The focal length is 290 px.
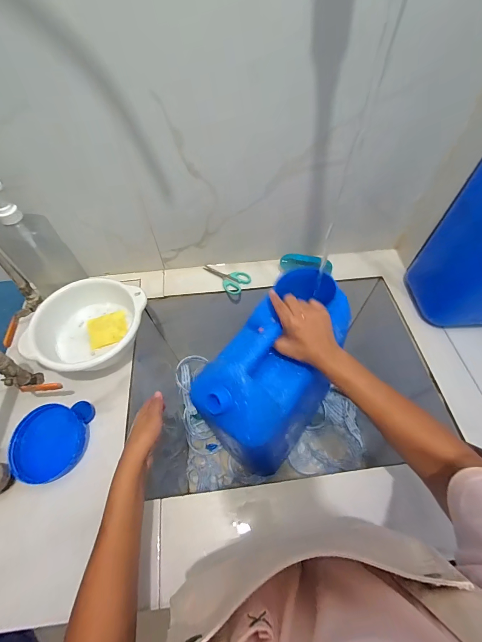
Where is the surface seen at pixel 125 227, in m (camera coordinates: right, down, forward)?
(-0.249, -0.201, 0.631)

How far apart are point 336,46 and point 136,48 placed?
274 millimetres

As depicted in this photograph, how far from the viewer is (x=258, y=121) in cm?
49.1

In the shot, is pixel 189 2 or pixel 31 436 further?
pixel 31 436

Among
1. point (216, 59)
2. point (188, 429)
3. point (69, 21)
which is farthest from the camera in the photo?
point (188, 429)

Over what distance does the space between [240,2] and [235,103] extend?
4.36 inches

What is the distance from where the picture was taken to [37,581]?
40.4 centimetres

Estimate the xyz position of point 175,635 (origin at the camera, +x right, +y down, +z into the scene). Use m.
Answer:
(-0.051, 0.246, 0.230)

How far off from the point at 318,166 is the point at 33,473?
737mm

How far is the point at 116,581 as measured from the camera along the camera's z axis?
0.331 m

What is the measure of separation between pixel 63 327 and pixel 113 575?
0.455m

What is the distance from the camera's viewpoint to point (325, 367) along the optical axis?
43.5 cm

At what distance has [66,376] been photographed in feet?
1.901

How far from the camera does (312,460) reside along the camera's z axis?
0.868m

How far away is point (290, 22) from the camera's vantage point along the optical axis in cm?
39.8

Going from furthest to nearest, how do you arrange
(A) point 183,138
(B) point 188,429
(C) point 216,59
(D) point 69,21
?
1. (B) point 188,429
2. (A) point 183,138
3. (C) point 216,59
4. (D) point 69,21

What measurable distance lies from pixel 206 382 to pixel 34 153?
1.555ft

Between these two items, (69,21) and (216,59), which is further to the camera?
(216,59)

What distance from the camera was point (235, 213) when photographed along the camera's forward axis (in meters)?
0.614

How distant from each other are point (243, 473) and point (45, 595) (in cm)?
51.7

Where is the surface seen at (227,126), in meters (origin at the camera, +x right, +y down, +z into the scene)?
(-0.023, -0.327, 0.493)

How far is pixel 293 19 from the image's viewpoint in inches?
15.56

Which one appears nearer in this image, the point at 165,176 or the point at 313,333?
the point at 313,333
